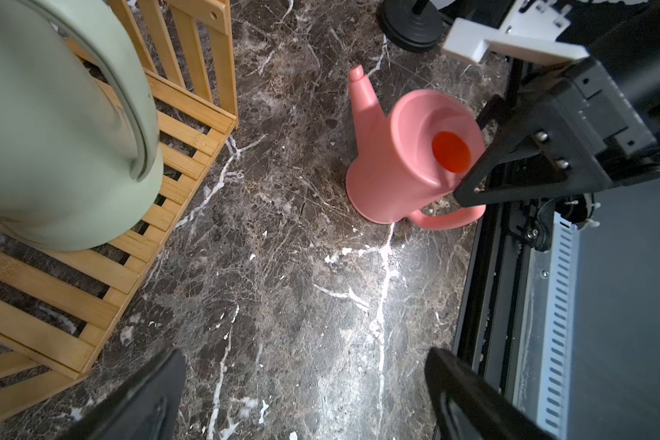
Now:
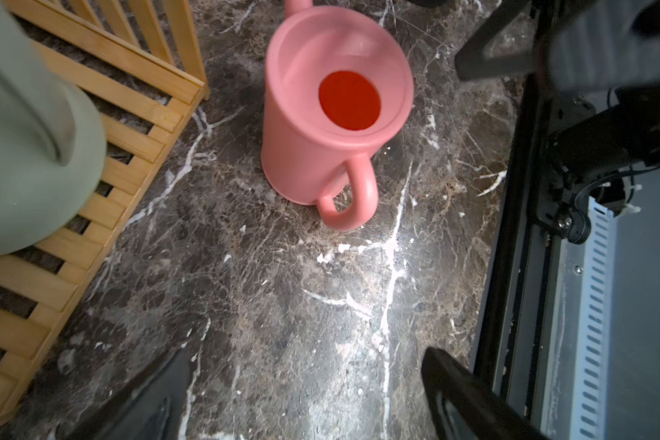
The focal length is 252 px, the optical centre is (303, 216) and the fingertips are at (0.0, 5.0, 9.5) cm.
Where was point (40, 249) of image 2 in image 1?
[112, 246]
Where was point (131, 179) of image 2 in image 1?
[180, 192]
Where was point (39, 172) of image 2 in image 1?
[123, 186]
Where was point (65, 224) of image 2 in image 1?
[132, 226]
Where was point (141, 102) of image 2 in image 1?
[187, 131]
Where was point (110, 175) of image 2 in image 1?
[164, 189]
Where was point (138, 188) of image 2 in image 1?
[184, 199]
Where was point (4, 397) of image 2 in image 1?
[86, 358]
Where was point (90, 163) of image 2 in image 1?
[153, 180]
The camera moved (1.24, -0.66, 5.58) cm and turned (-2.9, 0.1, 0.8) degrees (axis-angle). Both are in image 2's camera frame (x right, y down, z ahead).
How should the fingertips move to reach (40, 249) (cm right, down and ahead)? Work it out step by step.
Same point in image 1: (112, 246)
Lens distortion: small
Without the rotation = (112, 246) rotated by (2.9, -0.1, -0.8) degrees = (113, 236)
Parallax in x = 113 - 40 = 73 px
Pixels from centre = 113 - 303 = -190 px
Depth = (focal length · move right - pixels from centre · move ahead) / parallax = (252 · 1.24 - (-190) · 5.58) / 73 = (312.48 - (-1060.2)) / 73 = 1372.68 / 73 = 18.8 cm
Right of the camera ≈ -19.7 cm
Down from the camera ≈ 2.3 cm
From the fingertips = (right, down, depth) - fingertips = (-19.7, 2.3, 18.8) - (0.0, 5.0, 9.5) = (-19.7, -2.7, 9.3) cm
Is that point where the fingertips would close? no
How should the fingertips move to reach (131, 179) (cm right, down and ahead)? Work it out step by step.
Same point in image 1: (180, 192)
Lens distortion: small
Without the rotation = (180, 192) rotated by (2.9, -0.1, -0.8) degrees = (178, 181)
Parallax in x = 178 - 131 = 47 px
Pixels from centre = 178 - 303 = -125 px
Depth = (focal length · move right - pixels from centre · move ahead) / parallax = (252 · 1.24 - (-125) · 5.58) / 47 = (312.48 - (-697.5)) / 47 = 1009.98 / 47 = 21.5 cm
Right of the camera ≈ -14.7 cm
Down from the camera ≈ -3.0 cm
From the fingertips = (right, down, depth) - fingertips = (-14.7, -3.0, 21.5) - (0.0, 5.0, 9.5) = (-14.7, -8.0, 12.0) cm
Is that point where the fingertips would close? no
